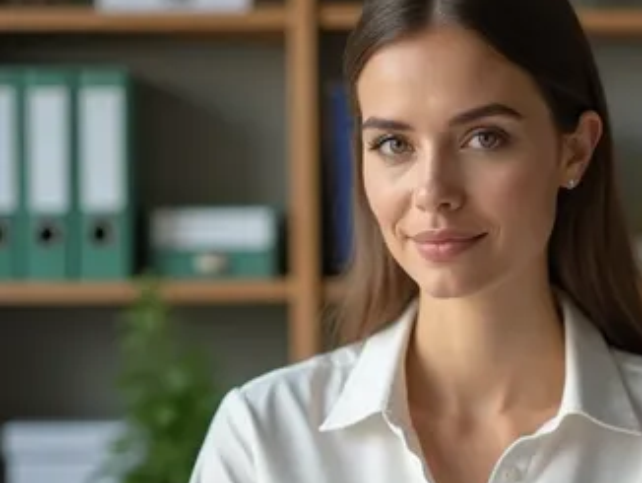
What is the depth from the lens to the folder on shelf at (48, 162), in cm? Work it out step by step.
Opposite edges: (49, 69), (48, 280)
Physical size across the line of sight ≈ 34.8 cm
Apparent size = √((49 - 48)² + (280 - 69)²) = 211 px
Focal length ≈ 2060 px
Depth = focal length × physical size / apparent size = 2060 × 34.8 / 211 = 339.8 cm
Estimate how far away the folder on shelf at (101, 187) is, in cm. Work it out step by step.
Opposite edges: (105, 69), (103, 280)
Physical size across the line of sight ≈ 34.8 cm
Apparent size = √((105 - 103)² + (280 - 69)²) = 211 px
Depth = focal length × physical size / apparent size = 2060 × 34.8 / 211 = 339.8 cm
